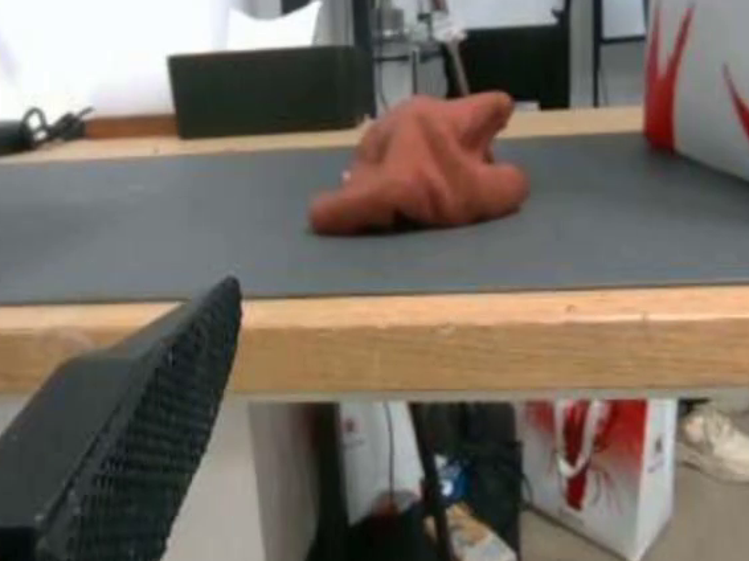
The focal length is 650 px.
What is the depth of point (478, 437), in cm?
156.6
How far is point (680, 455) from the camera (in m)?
1.547
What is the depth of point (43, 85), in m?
0.938
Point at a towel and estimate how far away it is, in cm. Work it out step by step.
Position in the image: (424, 166)
Edges: (411, 98), (420, 228)
Apparent size = sqrt((420 - 411)^2 + (228 - 98)^2) = 130 px
Actual size: about 7.3 cm
Depth = focal length * actual size / apparent size = 650 * 7.3 / 130 = 36.5 cm
